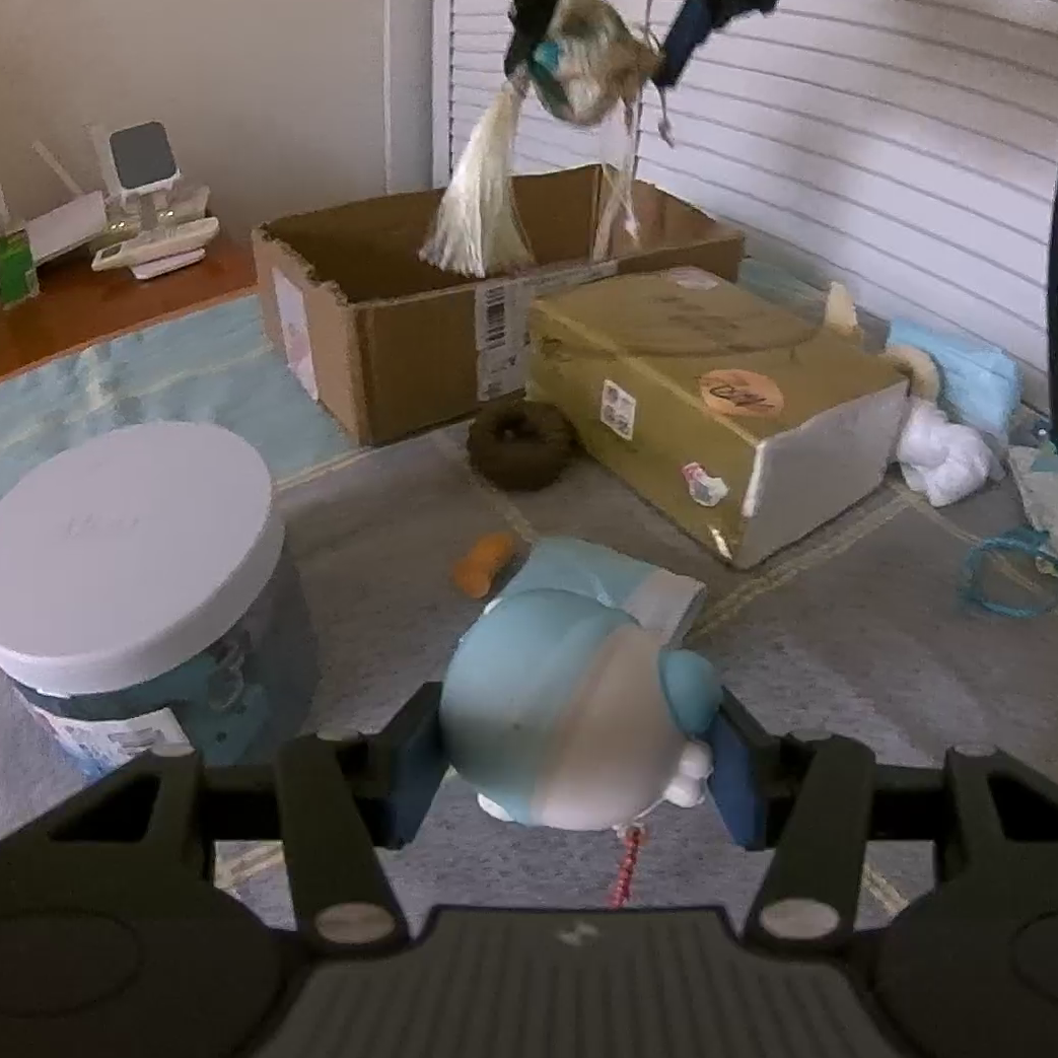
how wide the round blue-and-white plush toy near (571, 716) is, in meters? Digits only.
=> 0.048
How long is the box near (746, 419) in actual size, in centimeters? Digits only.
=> 14.7
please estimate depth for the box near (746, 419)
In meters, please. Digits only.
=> 0.244
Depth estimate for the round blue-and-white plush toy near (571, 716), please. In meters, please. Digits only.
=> 0.124
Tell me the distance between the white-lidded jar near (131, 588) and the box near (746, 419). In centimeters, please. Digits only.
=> 19.1
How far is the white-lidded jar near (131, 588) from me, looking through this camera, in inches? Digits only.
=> 6.4
